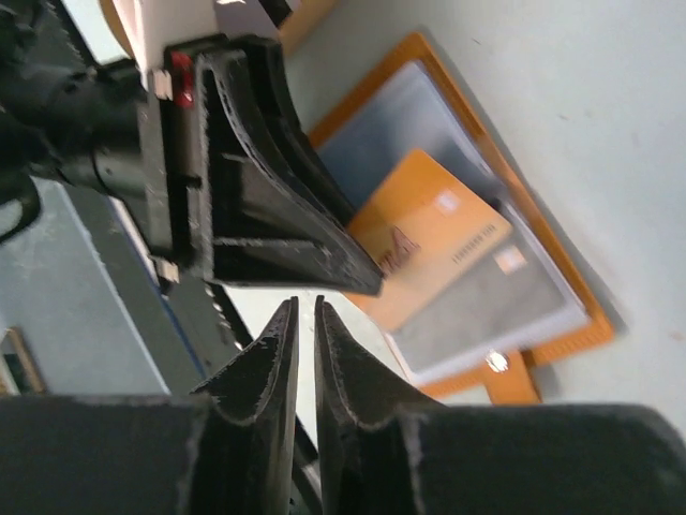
Query: is the camera less than 9cm away from the surface at <281, 246>
Result: no
Query: What's the camera depth reading for the surface at <285, 380>, in cm? Reply in plain English.
Result: Looks like 8.6cm.
Query: How far does the surface at <344, 291> lie from the point of view of this shot, in cm? Reply in plain English.
Result: It's 21.9cm away.
Query: For the log: distance between the surface at <2, 61> and the surface at <596, 225>, in cm? Reply in plain English.
Result: Around 28.4cm, point to point.
Query: the depth at the surface at <424, 313>, in cm? Reply in plain English.
Result: Roughly 23.1cm from the viewpoint.
Query: Estimate the camera's range to the surface at <139, 440>. I need it in cm. Reply in plain English.
Result: Close to 3.0cm.
